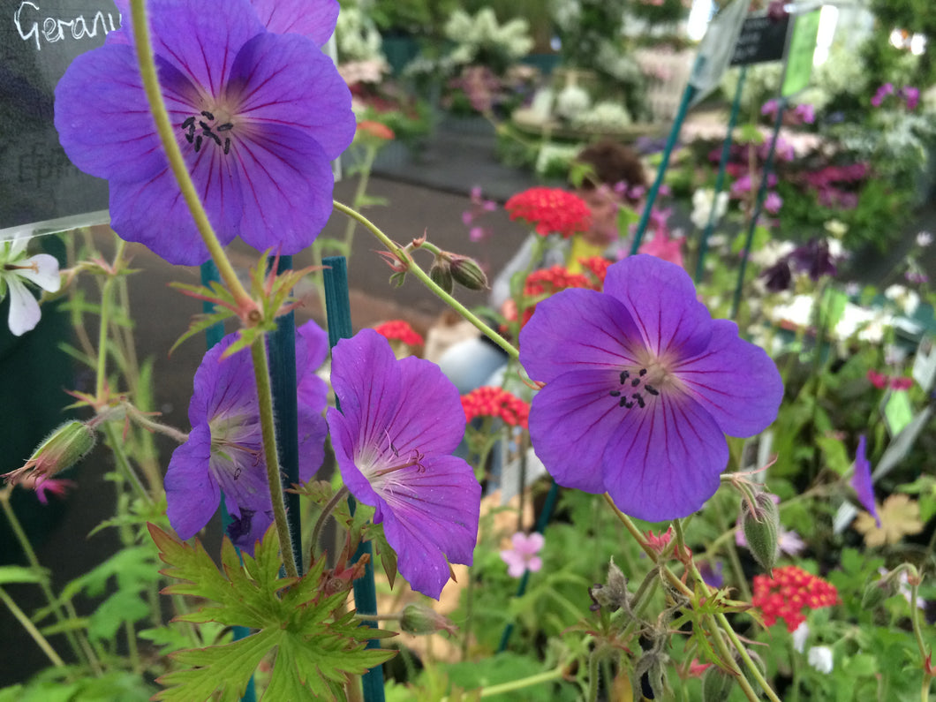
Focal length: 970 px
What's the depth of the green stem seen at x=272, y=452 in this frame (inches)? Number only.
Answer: 6.3
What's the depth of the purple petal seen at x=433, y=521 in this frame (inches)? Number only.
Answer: 7.2
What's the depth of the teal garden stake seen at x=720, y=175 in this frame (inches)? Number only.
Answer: 18.2
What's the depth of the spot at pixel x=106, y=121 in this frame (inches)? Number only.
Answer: 6.2
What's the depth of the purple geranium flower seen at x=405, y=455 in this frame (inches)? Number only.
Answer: 7.6
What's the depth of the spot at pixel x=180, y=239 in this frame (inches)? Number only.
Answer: 6.5
